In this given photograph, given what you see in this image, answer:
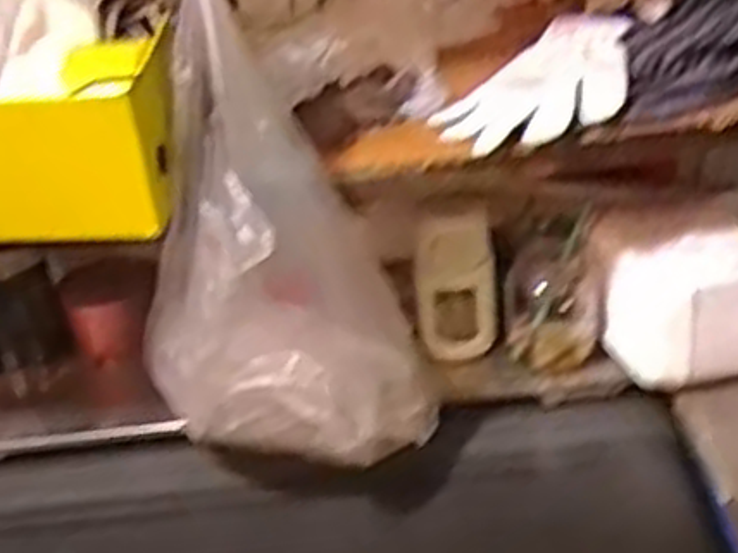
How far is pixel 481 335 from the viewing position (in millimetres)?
1096

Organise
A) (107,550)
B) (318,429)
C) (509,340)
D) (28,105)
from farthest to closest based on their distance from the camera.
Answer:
1. (509,340)
2. (107,550)
3. (318,429)
4. (28,105)

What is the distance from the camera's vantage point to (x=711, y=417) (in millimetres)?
1002

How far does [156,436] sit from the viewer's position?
1058 millimetres

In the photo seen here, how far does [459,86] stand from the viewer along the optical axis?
0.971 meters

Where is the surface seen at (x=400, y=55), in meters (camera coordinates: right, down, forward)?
(0.031, -0.207, 1.064)

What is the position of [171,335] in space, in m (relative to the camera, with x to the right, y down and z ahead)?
(-0.163, 0.049, 0.939)

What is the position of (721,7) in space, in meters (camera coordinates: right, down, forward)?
(0.300, -0.228, 0.949)

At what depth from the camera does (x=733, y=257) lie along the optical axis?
0.968 metres

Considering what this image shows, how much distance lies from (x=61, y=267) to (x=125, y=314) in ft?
0.344

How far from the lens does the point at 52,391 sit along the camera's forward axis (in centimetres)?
116.6

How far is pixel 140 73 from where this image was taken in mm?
790

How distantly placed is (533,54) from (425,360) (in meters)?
0.319

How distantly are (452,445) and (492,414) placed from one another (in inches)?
2.08

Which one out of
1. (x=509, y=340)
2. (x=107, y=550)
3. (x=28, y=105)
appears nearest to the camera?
(x=28, y=105)

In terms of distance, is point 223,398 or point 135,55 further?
point 223,398

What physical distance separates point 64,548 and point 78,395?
211mm

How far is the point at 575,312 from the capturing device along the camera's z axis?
1051 mm

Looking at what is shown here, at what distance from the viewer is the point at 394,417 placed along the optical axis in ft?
3.085

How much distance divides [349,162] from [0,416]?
454mm

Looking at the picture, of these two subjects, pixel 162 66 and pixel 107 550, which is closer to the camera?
pixel 162 66

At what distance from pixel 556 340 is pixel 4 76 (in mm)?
533

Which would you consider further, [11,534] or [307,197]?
[11,534]
